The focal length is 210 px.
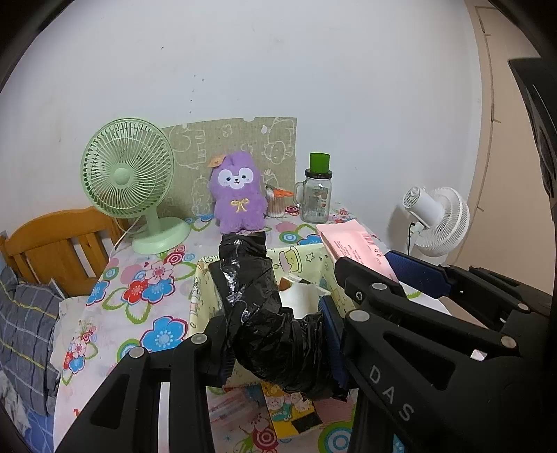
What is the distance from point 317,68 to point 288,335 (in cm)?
68.4

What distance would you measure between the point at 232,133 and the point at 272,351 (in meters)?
0.588

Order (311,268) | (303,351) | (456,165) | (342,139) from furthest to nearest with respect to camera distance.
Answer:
(456,165) → (342,139) → (311,268) → (303,351)

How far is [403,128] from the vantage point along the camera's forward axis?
62.5cm

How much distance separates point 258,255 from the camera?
0.299 ft

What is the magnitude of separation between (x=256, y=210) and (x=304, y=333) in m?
0.468

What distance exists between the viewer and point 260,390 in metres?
0.212

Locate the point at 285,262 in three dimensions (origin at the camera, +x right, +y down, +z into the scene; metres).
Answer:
(0.007, 0.027, 0.307)

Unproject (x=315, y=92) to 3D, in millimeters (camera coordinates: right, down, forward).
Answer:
(104, -447, 512)

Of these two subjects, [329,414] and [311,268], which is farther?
[311,268]

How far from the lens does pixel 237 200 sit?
19.96 inches

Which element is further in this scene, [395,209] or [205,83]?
[395,209]

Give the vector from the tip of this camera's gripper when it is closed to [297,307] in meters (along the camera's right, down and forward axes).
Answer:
(0.020, 0.041, 0.117)

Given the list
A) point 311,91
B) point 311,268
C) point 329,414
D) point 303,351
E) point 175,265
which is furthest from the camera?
point 311,91

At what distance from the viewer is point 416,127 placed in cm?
62.9

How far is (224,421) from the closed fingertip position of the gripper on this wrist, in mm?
174

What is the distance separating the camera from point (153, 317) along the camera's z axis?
299 millimetres

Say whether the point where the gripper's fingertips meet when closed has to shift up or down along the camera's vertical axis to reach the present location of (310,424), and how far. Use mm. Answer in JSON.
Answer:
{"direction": "down", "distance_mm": 153}

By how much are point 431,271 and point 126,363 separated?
0.154 metres

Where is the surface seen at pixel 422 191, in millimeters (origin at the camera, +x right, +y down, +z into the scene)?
(496, -183, 613)

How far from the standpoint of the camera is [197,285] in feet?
0.784

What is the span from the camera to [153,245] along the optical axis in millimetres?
456

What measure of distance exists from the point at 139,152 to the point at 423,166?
990 millimetres

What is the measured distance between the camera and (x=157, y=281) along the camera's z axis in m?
0.376

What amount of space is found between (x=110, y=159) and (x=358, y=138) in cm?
69.6

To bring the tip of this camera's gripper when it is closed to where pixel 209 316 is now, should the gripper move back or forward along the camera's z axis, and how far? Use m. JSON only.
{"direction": "forward", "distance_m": 0.112}

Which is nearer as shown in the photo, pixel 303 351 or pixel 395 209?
pixel 303 351
